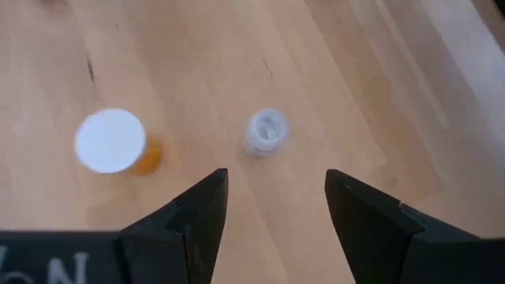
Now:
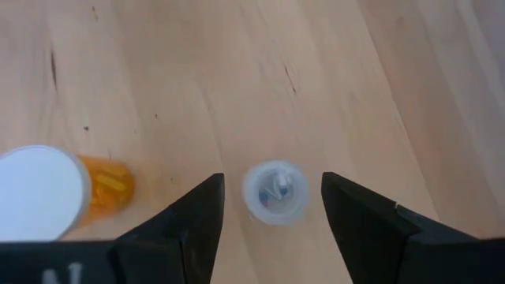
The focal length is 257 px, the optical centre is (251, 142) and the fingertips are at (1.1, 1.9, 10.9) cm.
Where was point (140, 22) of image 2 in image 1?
[152, 32]
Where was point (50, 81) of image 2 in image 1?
[89, 80]
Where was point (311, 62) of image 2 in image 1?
[281, 55]
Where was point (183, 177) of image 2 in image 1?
[199, 143]
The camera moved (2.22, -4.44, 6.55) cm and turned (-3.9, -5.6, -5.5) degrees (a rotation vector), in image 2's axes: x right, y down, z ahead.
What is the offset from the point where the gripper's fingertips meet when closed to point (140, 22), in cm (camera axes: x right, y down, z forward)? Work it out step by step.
Match in image 1: (152, 32)
Lens distortion: small
Corrected for the turn = (152, 32) rotated by (3.9, 5.6, 5.5) degrees = (189, 6)
Parallax in x = 189 − 140 = 49 px
Pixels from centre = 189 − 251 = -62 px
Depth = (focal length × move right − pixels from centre × move ahead) ÷ parallax = (257 × 2.22 − (-62) × 6.55) ÷ 49 = (570.54 − (-406.1)) ÷ 49 = 976.64 ÷ 49 = 19.9 cm
Right of the camera ≈ -8.7 cm
Down from the camera ≈ -9.4 cm
Offset = (right, down, depth) − fingertips = (-8.7, -9.4, 19.9) − (1.1, 1.9, 10.9) = (-9.8, -11.3, 9.0) cm
Would closing now pinch that exact spot? no
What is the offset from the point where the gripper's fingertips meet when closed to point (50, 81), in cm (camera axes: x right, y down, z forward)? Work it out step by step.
Match in image 1: (89, 80)
Lens distortion: small
Corrected for the turn = (89, 80) rotated by (3.9, 5.6, 5.5) degrees = (126, 51)
Parallax in x = 126 − 50 = 76 px
Pixels from centre = 126 − 251 = -125 px
Depth = (focal length × move right − pixels from centre × move ahead) ÷ parallax = (257 × 2.22 − (-125) × 6.55) ÷ 76 = (570.54 − (-818.75)) ÷ 76 = 1389.29 ÷ 76 = 18.3 cm
Right of the camera ≈ -14.5 cm
Down from the camera ≈ -4.4 cm
Offset = (right, down, depth) − fingertips = (-14.5, -4.4, 18.3) − (1.1, 1.9, 10.9) = (-15.6, -6.3, 7.4) cm
Would closing now pinch that exact spot? no
